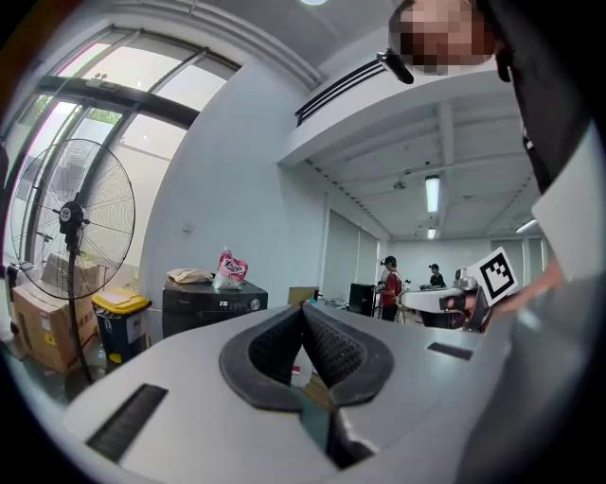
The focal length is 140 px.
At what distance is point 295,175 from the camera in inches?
80.30

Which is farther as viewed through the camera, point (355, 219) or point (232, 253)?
point (355, 219)

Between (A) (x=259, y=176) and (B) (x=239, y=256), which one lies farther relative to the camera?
(A) (x=259, y=176)

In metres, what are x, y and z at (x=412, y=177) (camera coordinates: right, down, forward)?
(1.770, -1.007, 1.862)

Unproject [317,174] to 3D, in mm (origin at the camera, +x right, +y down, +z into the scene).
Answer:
(253, -1092, 2258)

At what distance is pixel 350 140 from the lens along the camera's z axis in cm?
153.4

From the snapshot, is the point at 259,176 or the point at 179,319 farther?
the point at 259,176

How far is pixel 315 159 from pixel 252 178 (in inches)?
40.94

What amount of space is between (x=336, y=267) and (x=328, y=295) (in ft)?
2.023

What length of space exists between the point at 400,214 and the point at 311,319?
13.293 ft

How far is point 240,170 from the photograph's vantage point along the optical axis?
1.454 meters

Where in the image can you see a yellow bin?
(122, 303)

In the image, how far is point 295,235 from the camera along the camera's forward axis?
2008mm

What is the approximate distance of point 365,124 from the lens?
1.040 metres

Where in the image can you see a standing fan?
[71, 218]

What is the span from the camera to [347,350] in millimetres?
62

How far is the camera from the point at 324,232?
2449 millimetres

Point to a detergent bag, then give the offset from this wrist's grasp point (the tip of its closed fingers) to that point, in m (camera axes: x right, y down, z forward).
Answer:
[229,268], offset (-0.447, 0.125, 0.685)

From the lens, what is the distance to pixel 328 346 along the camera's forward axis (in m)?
0.074

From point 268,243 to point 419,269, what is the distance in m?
4.752
